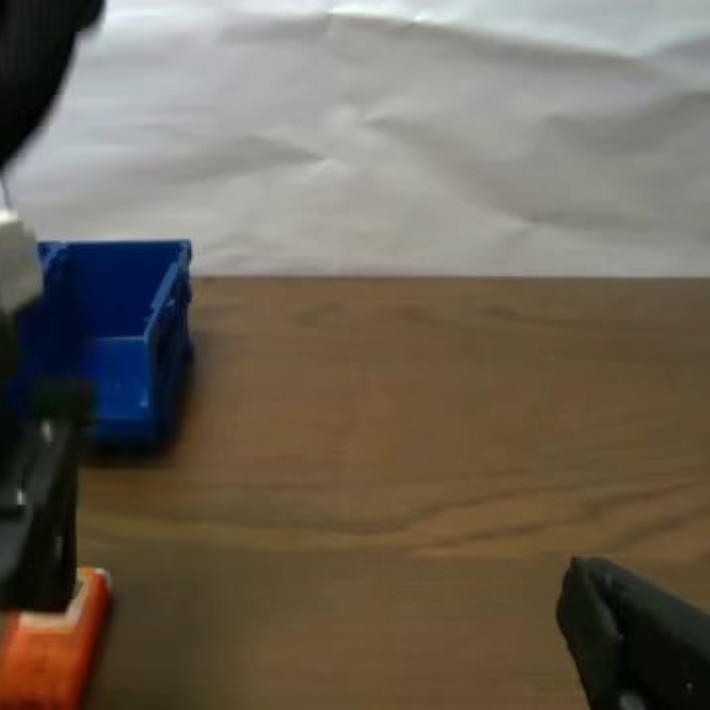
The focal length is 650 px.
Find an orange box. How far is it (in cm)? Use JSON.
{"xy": [50, 641], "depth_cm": 26.1}
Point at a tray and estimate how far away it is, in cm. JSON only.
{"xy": [115, 336], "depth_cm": 50.9}
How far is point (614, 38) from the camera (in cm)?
49.0
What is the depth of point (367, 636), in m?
0.280
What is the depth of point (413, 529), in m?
0.334
